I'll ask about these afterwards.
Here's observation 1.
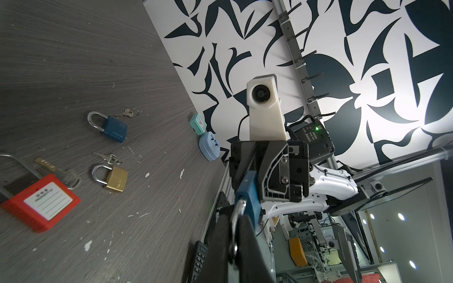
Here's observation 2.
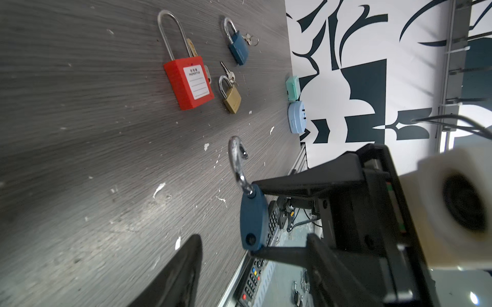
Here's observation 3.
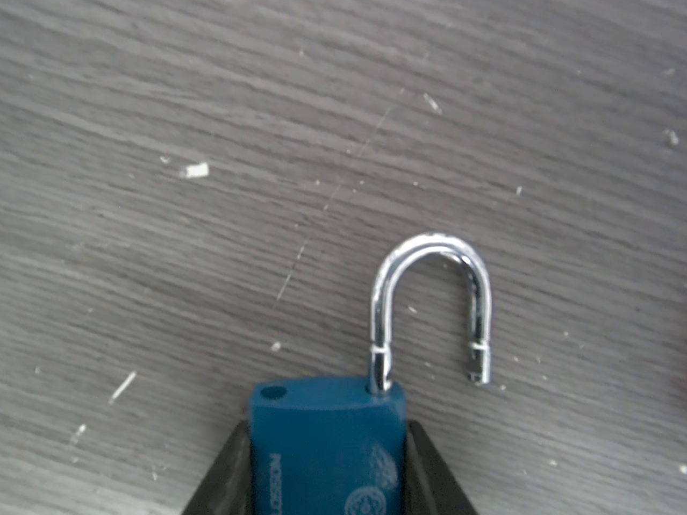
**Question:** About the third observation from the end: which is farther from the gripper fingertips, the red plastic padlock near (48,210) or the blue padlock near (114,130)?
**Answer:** The blue padlock

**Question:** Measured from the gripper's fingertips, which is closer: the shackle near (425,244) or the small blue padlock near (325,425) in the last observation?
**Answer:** The small blue padlock

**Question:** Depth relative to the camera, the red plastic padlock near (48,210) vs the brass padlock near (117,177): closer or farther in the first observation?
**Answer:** Closer

